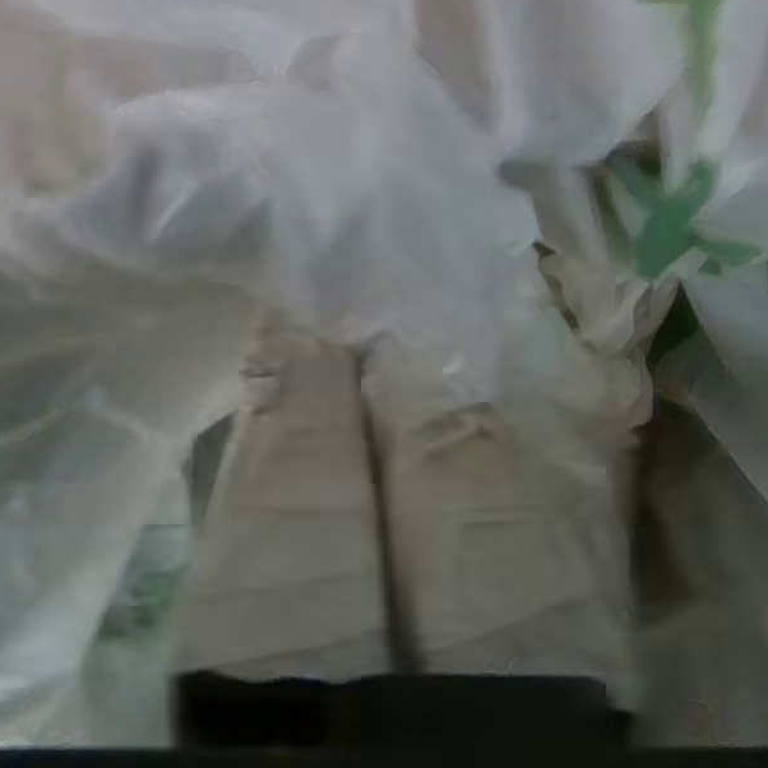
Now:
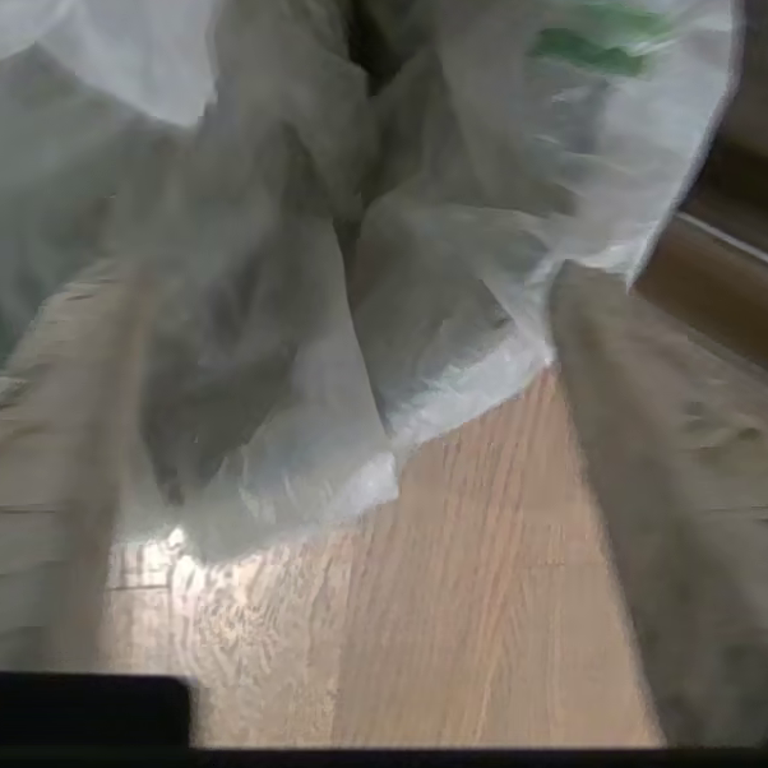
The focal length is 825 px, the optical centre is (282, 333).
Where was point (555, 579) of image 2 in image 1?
out of view
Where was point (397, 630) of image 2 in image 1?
out of view
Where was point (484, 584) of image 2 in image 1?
out of view
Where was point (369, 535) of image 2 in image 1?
out of view
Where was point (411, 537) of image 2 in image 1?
out of view
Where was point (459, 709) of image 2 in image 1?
out of view
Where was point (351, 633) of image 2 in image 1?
out of view
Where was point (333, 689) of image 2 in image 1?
out of view
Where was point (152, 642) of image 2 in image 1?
out of view
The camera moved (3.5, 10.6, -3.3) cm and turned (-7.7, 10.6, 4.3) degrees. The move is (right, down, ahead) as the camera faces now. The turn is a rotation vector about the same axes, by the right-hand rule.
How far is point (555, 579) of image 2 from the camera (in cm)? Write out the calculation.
Same point in image 1: out of view, so can't triangulate
Depth ≈ 62.7 cm
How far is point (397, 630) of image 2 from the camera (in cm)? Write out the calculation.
Same point in image 1: out of view, so can't triangulate
Depth ≈ 62.3 cm
